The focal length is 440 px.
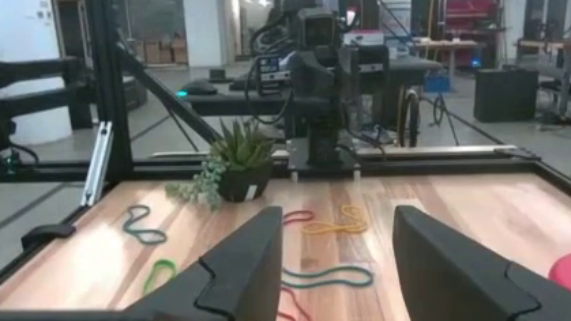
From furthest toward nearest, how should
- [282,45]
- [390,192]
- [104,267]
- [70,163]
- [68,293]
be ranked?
1. [70,163]
2. [390,192]
3. [282,45]
4. [104,267]
5. [68,293]

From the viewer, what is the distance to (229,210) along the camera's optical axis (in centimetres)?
65.2

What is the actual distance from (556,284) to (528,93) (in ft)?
17.06

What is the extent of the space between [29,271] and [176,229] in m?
0.17

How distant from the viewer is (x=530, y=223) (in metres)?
0.57

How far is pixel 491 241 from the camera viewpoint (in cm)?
52.9

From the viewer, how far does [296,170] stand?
29.84 inches

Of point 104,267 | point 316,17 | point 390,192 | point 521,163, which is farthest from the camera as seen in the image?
point 521,163

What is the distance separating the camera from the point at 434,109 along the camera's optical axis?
4.82 meters

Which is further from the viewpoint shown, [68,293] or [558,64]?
[558,64]

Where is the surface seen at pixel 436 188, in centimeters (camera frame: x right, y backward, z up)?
(24.3, -70.6, -4.4)

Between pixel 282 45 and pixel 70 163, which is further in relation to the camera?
pixel 70 163

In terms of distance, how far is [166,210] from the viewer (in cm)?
65.5

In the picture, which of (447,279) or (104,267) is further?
(104,267)

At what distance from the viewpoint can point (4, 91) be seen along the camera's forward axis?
81.8 centimetres

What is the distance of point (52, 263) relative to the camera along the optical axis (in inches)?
20.43

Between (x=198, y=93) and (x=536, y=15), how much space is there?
449.3 centimetres

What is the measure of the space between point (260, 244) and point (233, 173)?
1.880 feet

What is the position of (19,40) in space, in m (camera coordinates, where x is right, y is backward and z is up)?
(-1.969, -3.292, 0.895)

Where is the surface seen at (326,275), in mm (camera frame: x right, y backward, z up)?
(44, -475, -122)

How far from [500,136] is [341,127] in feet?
12.37

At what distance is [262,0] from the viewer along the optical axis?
4704 mm

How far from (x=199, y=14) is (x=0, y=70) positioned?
4047 millimetres
